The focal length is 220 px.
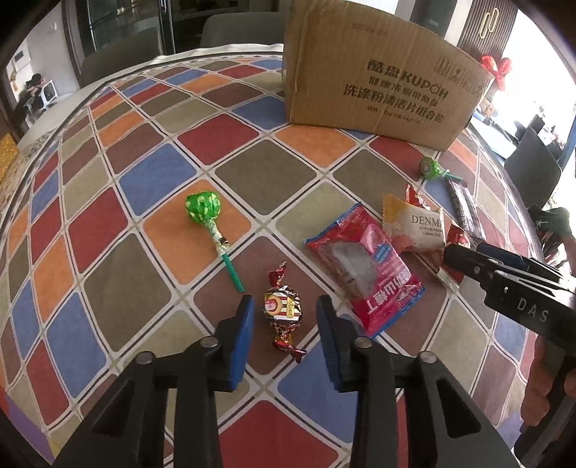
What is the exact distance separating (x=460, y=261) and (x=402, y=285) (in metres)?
0.049

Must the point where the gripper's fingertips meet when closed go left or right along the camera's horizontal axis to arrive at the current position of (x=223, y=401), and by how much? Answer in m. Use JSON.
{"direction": "left", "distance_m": 0.037}

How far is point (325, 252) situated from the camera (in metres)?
0.143

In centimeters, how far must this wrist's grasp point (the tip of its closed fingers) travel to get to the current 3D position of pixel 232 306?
3.3

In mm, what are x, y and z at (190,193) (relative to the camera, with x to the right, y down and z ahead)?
(-78, -42, 167)

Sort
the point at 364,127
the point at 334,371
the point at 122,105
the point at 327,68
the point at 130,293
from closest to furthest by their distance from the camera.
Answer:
the point at 334,371 → the point at 130,293 → the point at 327,68 → the point at 364,127 → the point at 122,105

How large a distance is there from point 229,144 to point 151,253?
0.411 feet

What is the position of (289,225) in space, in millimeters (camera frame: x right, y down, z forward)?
(3, -14, 160)

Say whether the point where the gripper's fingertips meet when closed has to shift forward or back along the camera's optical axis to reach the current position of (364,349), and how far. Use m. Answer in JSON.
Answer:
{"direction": "back", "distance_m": 0.058}

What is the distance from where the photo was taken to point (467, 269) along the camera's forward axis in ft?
0.367

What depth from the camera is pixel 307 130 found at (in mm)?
215

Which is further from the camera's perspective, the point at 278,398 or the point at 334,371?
the point at 278,398

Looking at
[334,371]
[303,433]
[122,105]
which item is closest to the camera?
[334,371]

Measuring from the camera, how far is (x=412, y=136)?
0.718 ft

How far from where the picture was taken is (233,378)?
0.065m

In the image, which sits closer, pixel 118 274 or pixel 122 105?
pixel 118 274

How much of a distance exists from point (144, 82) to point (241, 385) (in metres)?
0.516

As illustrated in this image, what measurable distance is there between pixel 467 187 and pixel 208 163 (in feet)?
0.984

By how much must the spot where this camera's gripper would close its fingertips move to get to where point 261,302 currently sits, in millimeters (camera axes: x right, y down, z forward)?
(-14, 1, 4)

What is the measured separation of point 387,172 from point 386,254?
4.17 inches

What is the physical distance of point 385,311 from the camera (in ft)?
0.412

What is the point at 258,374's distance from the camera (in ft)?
0.376

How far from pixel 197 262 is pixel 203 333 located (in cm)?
4.8

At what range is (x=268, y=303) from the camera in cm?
11.9

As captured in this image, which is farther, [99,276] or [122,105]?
[122,105]

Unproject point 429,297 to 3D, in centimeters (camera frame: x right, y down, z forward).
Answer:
(11.3, 4.1, 14.3)

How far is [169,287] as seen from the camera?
0.132 metres
